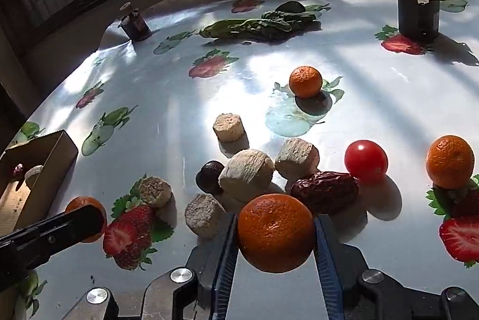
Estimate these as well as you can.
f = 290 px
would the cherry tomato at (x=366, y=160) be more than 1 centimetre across yes
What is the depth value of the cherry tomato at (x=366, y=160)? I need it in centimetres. 17.9 centimetres
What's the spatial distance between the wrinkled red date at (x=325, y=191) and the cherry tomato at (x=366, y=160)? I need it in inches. 1.4 inches
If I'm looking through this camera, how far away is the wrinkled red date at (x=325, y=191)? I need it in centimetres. 17.4 centimetres
